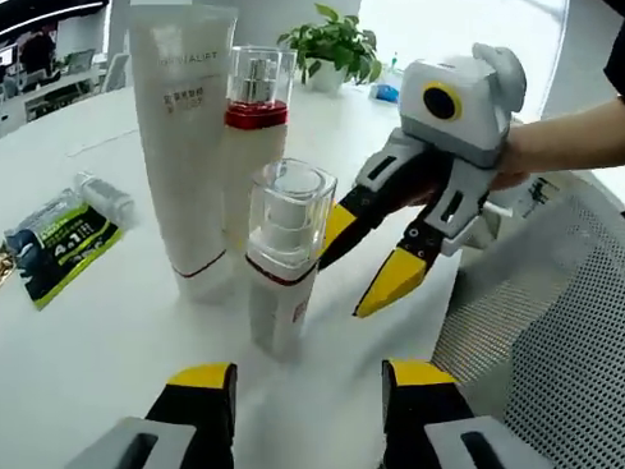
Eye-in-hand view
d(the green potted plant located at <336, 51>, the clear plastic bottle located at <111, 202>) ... 34.4 in.
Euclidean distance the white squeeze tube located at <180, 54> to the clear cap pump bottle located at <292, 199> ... 3.2 in.
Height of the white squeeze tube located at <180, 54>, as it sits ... 7.1 in.
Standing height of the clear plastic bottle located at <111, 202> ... 1.2 in.
